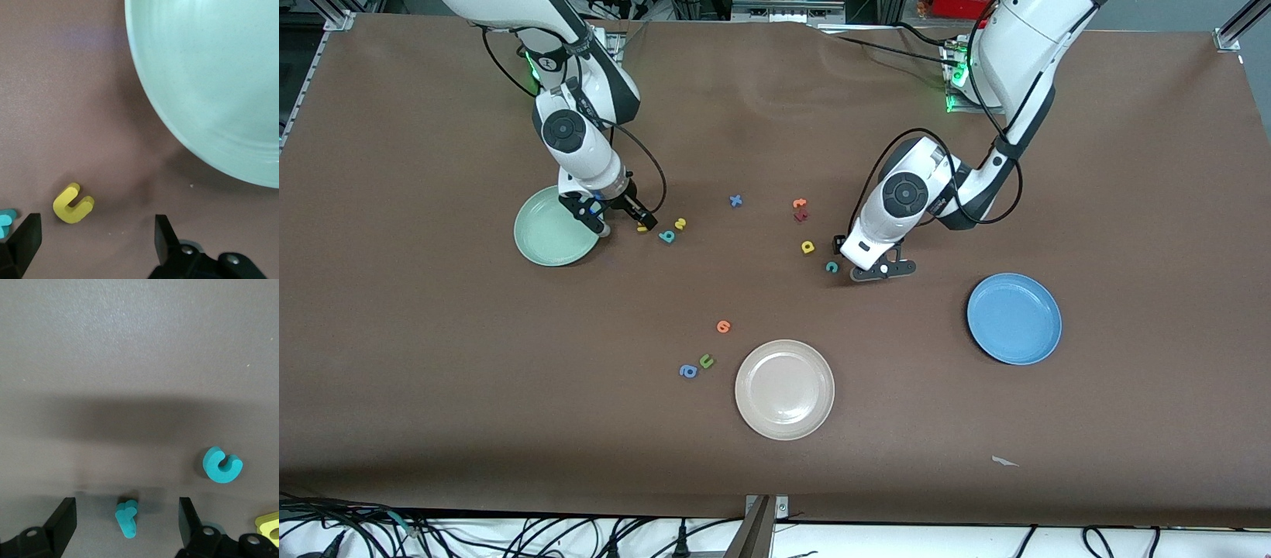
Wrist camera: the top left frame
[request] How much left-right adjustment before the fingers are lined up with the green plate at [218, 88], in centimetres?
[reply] 7.5 cm to the right
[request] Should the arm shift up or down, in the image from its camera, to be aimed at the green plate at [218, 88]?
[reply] up
